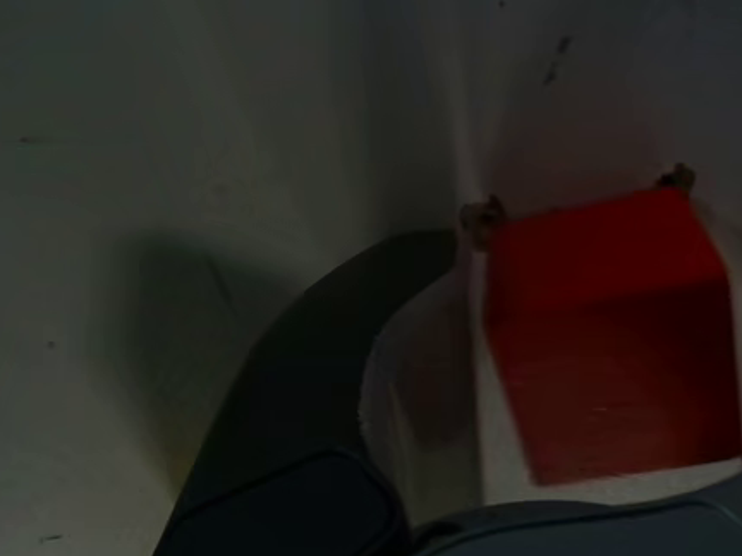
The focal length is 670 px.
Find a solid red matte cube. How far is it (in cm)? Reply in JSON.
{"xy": [608, 308], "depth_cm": 10.6}
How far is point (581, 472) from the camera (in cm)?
12.0
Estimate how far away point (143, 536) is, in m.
0.203
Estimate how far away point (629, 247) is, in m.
0.116
